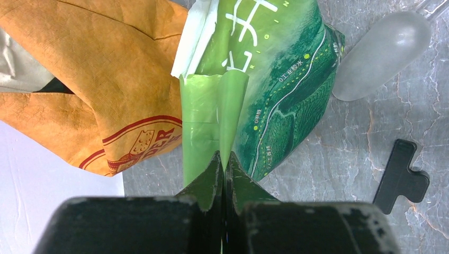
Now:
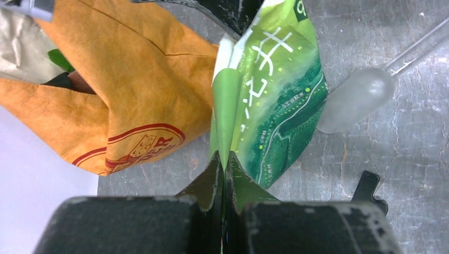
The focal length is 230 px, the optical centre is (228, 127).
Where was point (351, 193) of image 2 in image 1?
[383, 166]
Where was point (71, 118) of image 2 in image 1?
[68, 123]
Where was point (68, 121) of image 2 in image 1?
[66, 126]
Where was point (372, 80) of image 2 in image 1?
[399, 29]
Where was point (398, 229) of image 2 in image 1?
[444, 203]
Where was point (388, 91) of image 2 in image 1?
[422, 39]
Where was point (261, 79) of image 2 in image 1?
[244, 52]
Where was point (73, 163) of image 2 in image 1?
[79, 167]
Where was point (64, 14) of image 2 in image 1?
[25, 13]
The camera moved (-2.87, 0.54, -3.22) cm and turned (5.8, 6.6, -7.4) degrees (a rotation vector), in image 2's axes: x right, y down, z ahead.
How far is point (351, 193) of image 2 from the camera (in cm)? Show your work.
Match in image 1: (383, 166)
Lens distortion: small
With the camera's turn undone = (383, 166) rotated by (-5.8, -6.6, 7.4) degrees = (343, 204)
Parallax in y = 204 − 193 = 11 px
Pixels from centre = 204 − 127 = 77 px
Depth = (focal length × move down − pixels from centre × move ahead) ÷ parallax = (230 × 0.54 − 77 × (-3.22)) ÷ 11 = (124.2 − (-247.94)) ÷ 11 = 372.14 ÷ 11 = 33.8 cm
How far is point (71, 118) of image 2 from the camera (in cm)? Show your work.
Match in image 1: (68, 123)
Lens distortion: small
With the camera's turn undone = (68, 123) rotated by (-5.8, -6.6, 7.4) degrees = (26, 123)
Parallax in x = 26 − 71 = -45 px
Pixels from centre = 26 − 228 = -202 px
Depth = (focal length × move right − pixels from centre × move ahead) ÷ parallax = (230 × (-2.87) − (-202) × (-3.22)) ÷ (-45) = (-660.1 − 650.44) ÷ (-45) = -1310.54 ÷ (-45) = 29.1 cm
